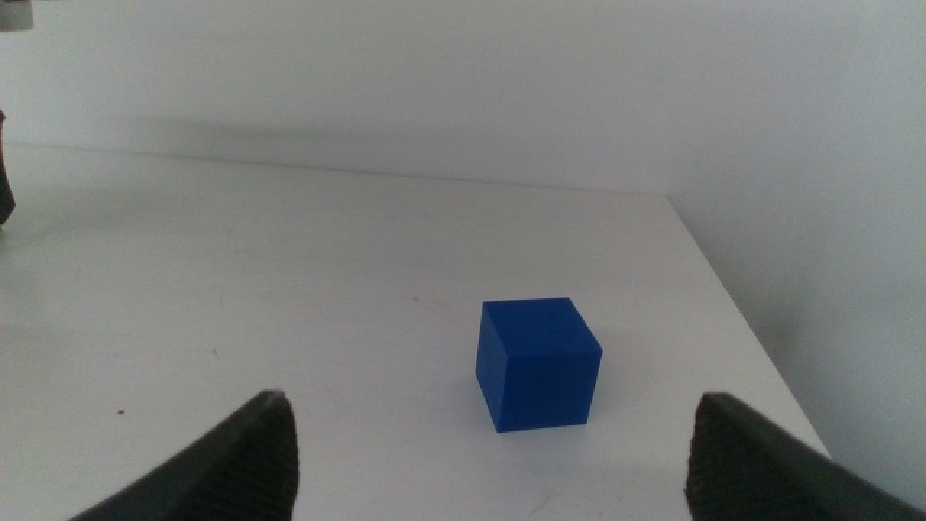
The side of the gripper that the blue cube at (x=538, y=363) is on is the right.
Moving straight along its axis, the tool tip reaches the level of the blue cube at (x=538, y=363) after 18.7 centimeters.
